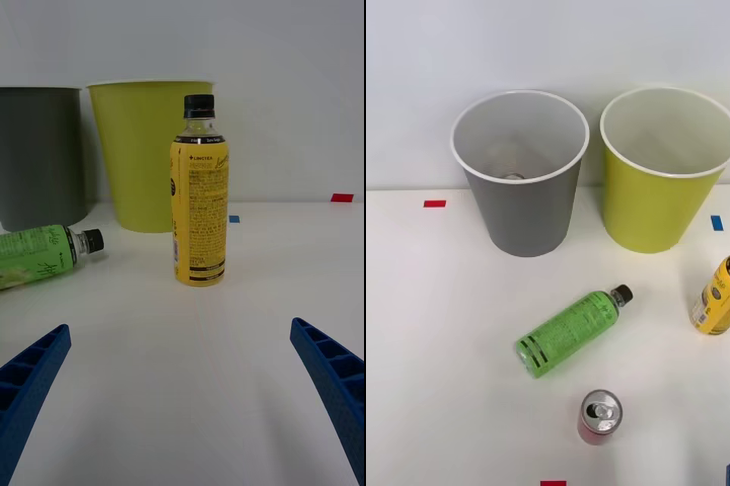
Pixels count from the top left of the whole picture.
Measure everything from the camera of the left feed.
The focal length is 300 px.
Looking at the yellow bottle at 200,204, how wide is it (centimeters)? No need to be exact. Spell it out. Answer: Six centimetres
Whats the length of the yellow bottle at 200,204
In centimeters, please. No need to be exact. Spell it out. Answer: Twenty-one centimetres
What distance is the yellow bottle at 200,204 from the camera at (centimeters)? No need to be exact. Spell it out. Answer: Thirty-one centimetres
